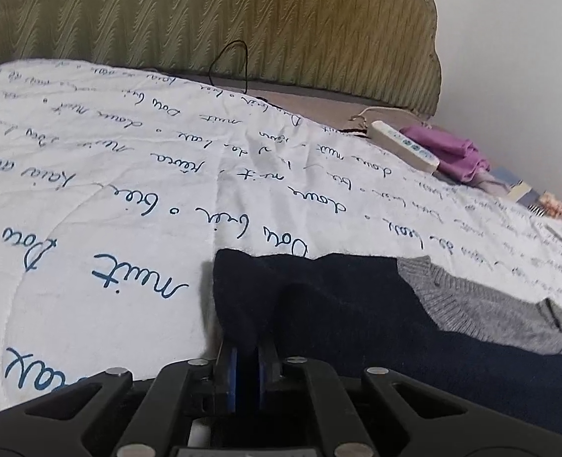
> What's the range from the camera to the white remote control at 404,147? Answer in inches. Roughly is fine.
28
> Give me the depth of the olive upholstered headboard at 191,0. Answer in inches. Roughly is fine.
26
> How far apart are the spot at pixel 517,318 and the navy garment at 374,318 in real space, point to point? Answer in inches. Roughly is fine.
6
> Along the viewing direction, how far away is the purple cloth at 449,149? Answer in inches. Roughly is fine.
31
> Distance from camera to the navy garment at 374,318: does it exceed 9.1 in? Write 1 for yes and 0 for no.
0
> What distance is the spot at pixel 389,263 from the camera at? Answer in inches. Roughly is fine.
9
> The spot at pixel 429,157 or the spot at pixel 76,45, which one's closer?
spot at pixel 76,45
